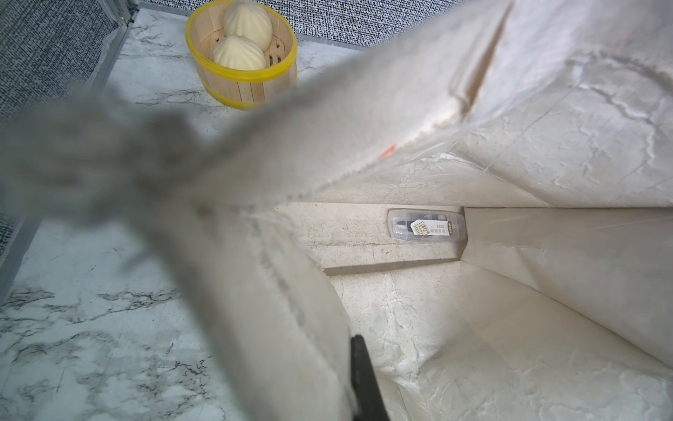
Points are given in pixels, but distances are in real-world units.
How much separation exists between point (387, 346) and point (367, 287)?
61 mm

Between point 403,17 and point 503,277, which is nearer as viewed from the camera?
point 503,277

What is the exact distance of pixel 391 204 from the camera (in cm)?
32.7

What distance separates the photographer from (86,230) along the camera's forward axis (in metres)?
0.280

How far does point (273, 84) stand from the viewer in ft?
1.195

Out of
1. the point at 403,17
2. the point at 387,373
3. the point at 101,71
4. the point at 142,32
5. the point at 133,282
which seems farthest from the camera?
the point at 403,17

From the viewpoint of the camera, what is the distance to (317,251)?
0.971 feet

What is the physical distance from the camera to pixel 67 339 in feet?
0.795

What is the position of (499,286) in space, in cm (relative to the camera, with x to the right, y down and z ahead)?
(18.3, 8.0, 27.6)

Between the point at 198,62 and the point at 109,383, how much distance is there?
1.237 ft

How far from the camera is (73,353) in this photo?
0.240 m

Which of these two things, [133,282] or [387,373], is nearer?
[387,373]

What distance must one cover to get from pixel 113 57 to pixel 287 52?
271 millimetres

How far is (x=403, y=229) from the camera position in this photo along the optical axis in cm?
31.7

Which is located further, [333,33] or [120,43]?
[333,33]

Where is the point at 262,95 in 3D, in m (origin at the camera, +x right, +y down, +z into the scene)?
(-0.127, -0.173, 0.371)

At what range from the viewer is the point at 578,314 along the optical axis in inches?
8.19

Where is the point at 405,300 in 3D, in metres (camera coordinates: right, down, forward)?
(0.074, 0.097, 0.283)

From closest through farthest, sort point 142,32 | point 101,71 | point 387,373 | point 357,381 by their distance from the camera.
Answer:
point 357,381, point 387,373, point 101,71, point 142,32

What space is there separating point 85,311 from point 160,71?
33.8cm

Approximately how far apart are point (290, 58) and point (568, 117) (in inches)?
14.44

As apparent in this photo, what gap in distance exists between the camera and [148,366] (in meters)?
0.247

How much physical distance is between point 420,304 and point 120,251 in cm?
36.4
